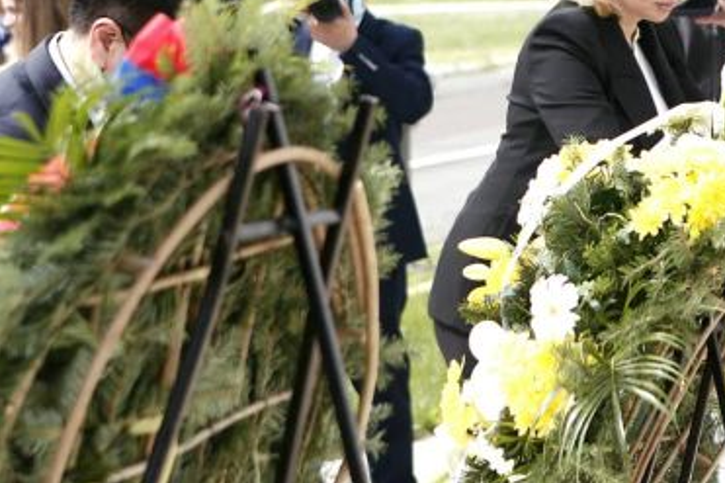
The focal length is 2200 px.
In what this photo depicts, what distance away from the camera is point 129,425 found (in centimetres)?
252

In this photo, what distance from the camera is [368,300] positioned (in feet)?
9.29

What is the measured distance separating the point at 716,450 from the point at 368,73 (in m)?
3.00

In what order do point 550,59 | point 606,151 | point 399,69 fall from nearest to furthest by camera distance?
point 606,151 < point 550,59 < point 399,69

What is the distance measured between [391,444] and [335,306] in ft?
13.3

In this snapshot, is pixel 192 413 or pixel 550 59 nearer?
pixel 192 413

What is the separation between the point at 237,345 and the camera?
268 cm

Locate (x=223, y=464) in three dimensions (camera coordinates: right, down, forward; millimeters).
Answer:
(-170, 273, 2736)

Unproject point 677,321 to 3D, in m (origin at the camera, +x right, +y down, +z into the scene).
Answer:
(0.52, 0.13, 3.65)

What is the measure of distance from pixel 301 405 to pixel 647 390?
1055 millimetres

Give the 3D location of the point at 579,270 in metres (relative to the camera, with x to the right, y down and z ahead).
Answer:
(0.37, 0.05, 3.78)

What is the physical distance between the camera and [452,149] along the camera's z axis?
21344mm

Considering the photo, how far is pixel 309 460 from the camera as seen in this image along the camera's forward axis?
9.59ft

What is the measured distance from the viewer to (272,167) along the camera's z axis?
2606 millimetres

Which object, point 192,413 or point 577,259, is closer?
point 192,413

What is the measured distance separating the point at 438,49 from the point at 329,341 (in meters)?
34.0

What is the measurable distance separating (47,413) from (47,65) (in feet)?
4.22

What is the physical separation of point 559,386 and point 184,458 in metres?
1.14

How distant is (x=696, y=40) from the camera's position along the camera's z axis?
5916 millimetres

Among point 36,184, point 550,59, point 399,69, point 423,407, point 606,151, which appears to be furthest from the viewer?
point 423,407

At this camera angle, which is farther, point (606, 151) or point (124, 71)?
point (606, 151)

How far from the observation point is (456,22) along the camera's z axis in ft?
148

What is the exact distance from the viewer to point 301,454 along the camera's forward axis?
288cm
